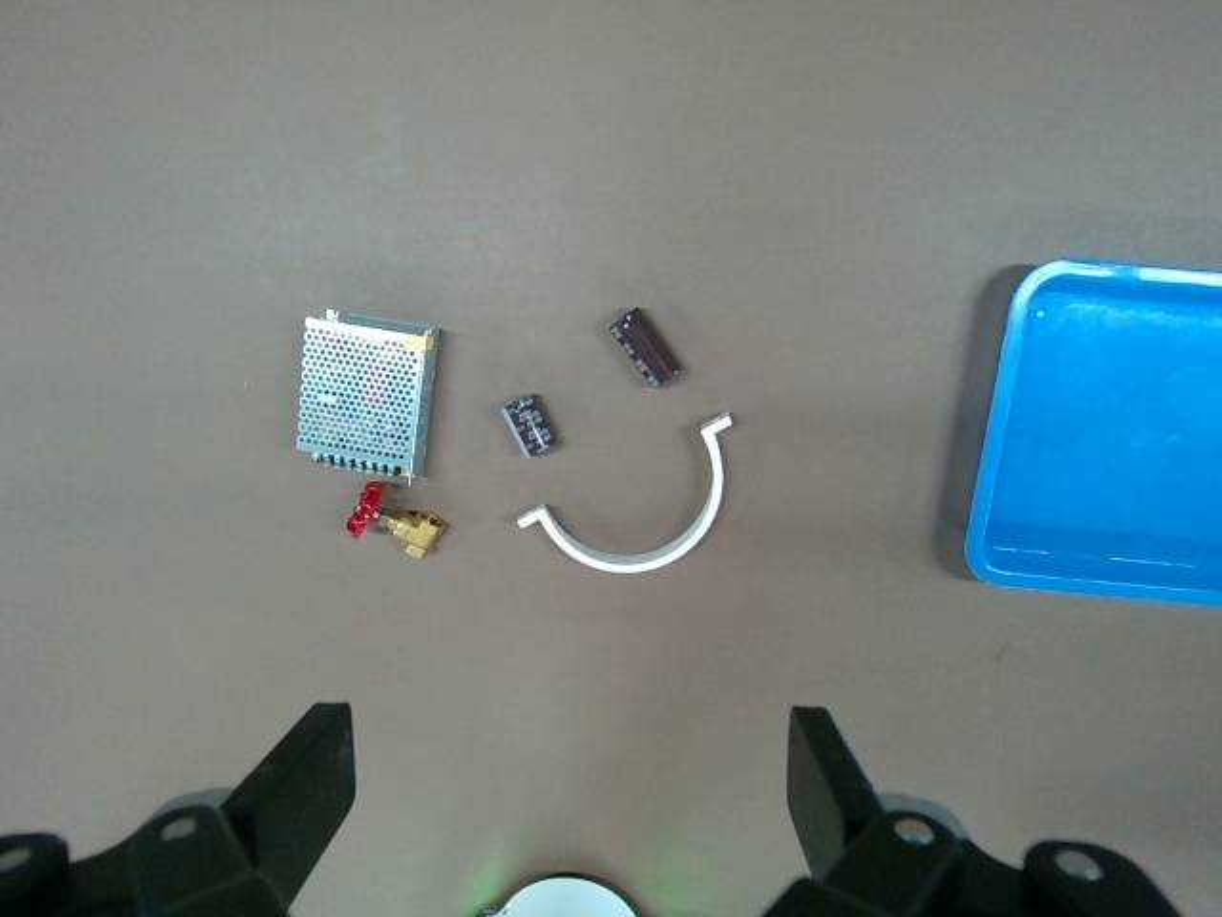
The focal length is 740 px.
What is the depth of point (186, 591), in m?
0.682
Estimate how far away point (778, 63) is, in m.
0.565
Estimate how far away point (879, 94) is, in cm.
56.6
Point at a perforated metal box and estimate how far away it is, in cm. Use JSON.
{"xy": [367, 367], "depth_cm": 59.7}
